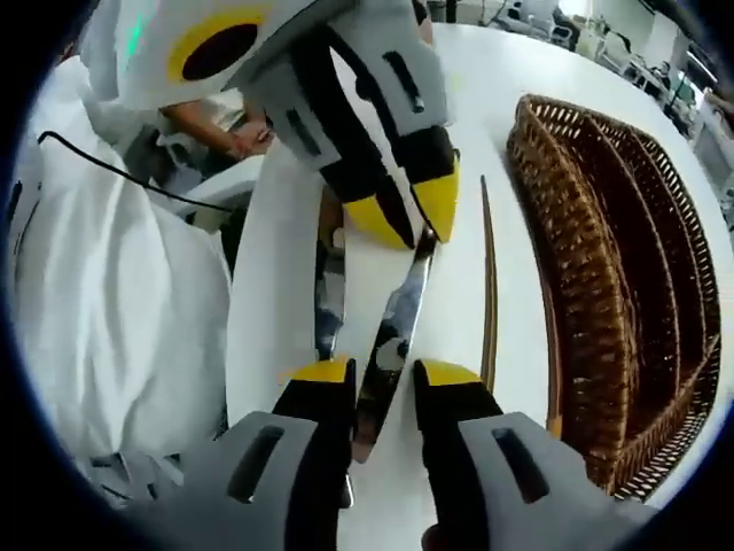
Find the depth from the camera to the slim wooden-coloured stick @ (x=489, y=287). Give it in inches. 5.2in.
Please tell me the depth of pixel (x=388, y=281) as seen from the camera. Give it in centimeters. 13.8cm.
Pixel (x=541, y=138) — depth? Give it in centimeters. 11.8cm.
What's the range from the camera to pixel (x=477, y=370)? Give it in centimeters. 11.4cm.
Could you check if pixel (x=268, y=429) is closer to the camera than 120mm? Yes.
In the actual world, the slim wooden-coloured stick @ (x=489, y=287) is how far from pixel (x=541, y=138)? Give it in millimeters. 104mm.
